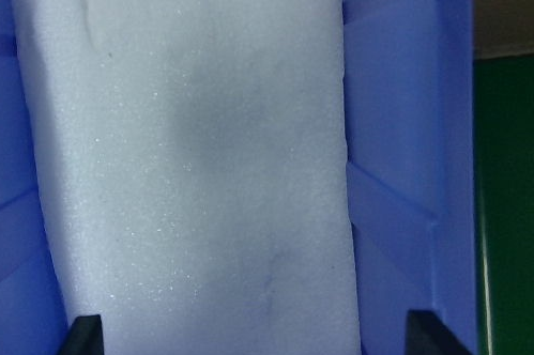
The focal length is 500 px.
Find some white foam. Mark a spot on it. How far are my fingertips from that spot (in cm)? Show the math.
Where the fingertips would meet: pixel (250, 325), depth ≈ 16.0 cm
White foam: pixel (181, 35), depth ≈ 26.0 cm
Forward = object depth − fingertip depth = 26.0 − 16.0 = 10.0 cm
Right of the fingertips ≈ -2.8 cm
Down from the fingertips ≈ -11.6 cm
Total distance = √(forward² + right² + down²) = √(10.0² + (-2.8)² + (-11.6)²) = 15.6 cm
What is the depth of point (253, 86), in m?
0.262
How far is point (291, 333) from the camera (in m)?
0.278
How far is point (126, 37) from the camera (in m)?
0.262
